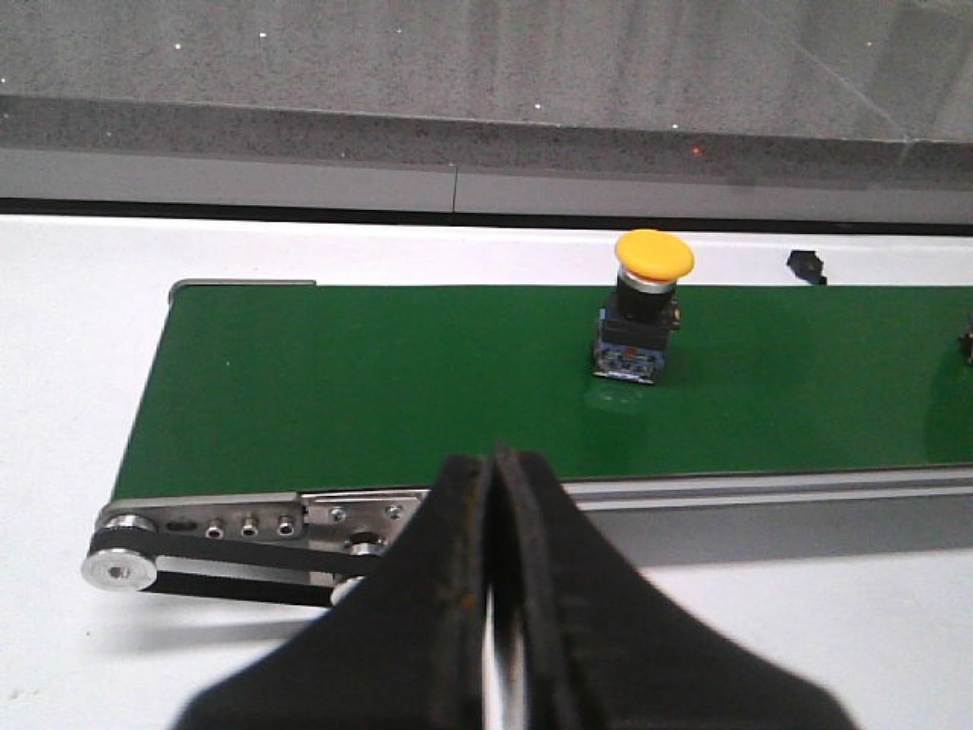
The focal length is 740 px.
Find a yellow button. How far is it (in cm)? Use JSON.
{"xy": [649, 254], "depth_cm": 35.5}
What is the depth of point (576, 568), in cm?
8.2
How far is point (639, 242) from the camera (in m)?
0.362
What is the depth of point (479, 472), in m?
0.112
